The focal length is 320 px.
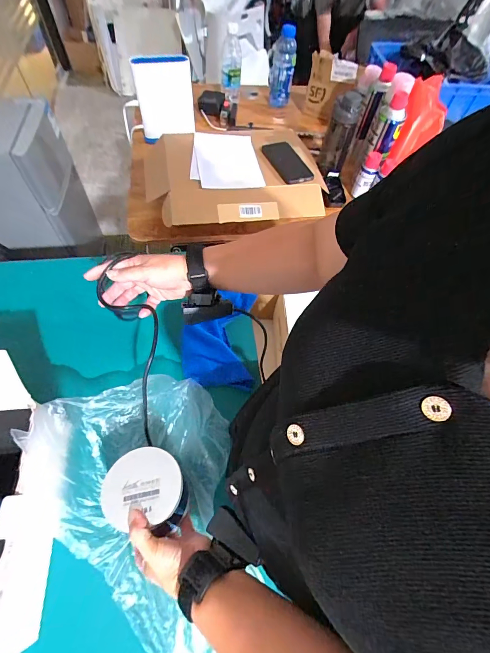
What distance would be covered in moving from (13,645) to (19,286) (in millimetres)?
557

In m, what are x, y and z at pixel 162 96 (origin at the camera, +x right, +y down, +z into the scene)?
(-0.223, -0.624, 0.879)

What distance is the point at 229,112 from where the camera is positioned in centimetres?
103.4

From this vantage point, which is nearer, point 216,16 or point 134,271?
point 134,271

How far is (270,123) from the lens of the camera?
1.063 meters

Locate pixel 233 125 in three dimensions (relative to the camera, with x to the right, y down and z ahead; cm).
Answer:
(-3.5, -61.6, 99.5)

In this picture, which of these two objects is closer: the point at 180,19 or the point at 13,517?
the point at 13,517

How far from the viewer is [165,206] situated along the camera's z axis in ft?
2.350

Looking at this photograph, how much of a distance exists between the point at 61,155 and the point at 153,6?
38.95 inches

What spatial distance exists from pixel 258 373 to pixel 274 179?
487 mm

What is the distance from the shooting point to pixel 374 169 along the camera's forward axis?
854 mm

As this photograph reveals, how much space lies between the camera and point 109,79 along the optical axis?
6.082 feet

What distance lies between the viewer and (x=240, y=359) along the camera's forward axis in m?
0.597

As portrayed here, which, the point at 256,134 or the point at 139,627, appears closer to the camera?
the point at 139,627

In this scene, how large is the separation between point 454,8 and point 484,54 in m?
1.374

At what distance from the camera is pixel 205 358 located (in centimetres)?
58.5

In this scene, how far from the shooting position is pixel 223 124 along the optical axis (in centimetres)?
100.4

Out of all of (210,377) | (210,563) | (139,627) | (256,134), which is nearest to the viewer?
(210,563)

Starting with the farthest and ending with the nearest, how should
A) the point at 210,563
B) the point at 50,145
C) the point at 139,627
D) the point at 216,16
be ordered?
the point at 216,16
the point at 50,145
the point at 139,627
the point at 210,563

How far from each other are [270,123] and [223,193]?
0.483 m

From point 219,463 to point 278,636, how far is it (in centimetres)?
21.3

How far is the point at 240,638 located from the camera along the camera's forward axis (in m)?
0.262

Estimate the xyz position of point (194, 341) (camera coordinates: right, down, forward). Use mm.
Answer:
(-91, 27, 587)
